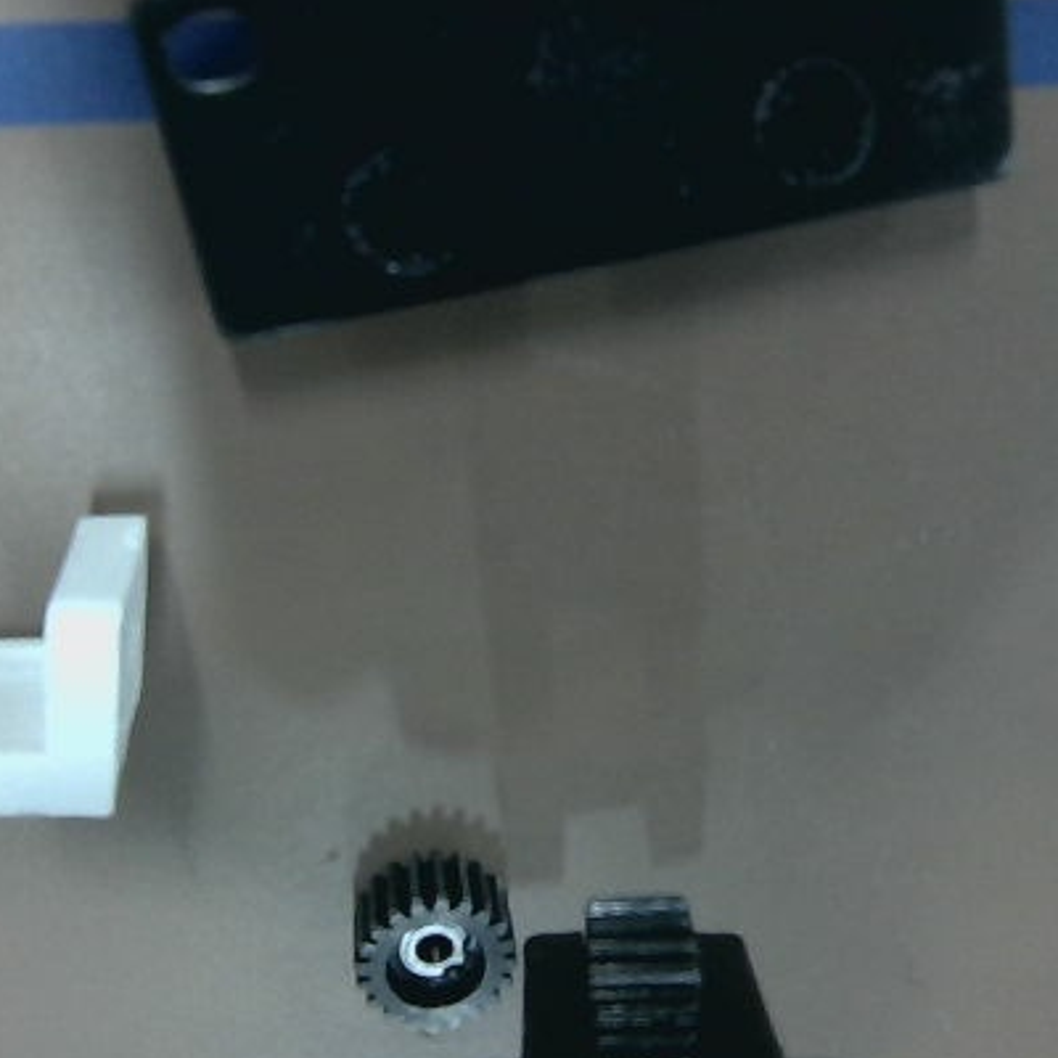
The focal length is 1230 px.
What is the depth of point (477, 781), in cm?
16.3
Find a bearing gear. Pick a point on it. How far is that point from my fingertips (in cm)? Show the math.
Where the fingertips would meet: at (633, 1010), depth: about 16.0 cm
Bearing gear: at (435, 929), depth: about 16.2 cm
Ahead = object depth - fingertip depth = 16.2 - 16.0 = 0.2 cm
Right of the fingertips: about -2.6 cm
Down from the fingertips: about -1.0 cm
Distance = sqrt(ahead^2 + right^2 + down^2) = sqrt(0.2^2 + (-2.6)^2 + (-1.0)^2) = 2.8 cm
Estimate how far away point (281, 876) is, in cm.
16.4
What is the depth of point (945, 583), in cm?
16.3
